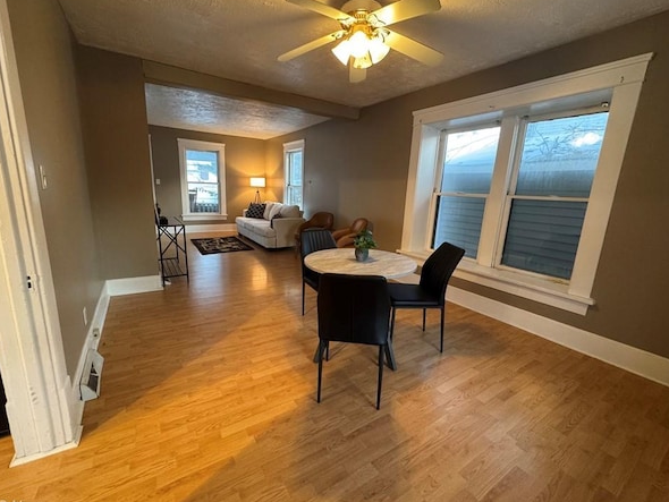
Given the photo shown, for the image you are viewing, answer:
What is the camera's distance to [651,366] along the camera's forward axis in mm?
2154

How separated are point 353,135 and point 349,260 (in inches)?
121

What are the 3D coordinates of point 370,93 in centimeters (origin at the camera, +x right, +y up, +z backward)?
(46, 204, -378)

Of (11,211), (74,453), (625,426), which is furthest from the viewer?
(625,426)

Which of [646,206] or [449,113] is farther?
[449,113]

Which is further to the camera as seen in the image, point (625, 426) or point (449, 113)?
point (449, 113)

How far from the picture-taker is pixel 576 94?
237 centimetres

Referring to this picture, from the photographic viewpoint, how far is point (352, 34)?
1.85 metres

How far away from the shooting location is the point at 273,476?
136cm

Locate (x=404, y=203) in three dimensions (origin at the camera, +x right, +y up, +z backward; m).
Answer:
(0.95, 0.65, -3.98)

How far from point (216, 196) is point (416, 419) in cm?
755

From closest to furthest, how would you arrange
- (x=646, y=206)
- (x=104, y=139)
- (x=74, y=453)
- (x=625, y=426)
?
(x=74, y=453), (x=625, y=426), (x=646, y=206), (x=104, y=139)

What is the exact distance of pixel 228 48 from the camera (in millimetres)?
2641

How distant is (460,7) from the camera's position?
1.96 meters

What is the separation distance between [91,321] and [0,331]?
4.29 feet

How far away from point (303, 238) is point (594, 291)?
2559 mm

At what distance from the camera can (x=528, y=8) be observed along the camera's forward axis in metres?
1.95

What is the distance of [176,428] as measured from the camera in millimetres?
1590

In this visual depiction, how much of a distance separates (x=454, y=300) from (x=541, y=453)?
206 cm

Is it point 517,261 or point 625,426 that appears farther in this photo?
point 517,261

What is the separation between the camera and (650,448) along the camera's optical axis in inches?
62.5

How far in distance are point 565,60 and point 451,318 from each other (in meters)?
2.48

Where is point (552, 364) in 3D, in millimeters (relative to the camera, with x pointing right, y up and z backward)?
(1737, -902, -2321)
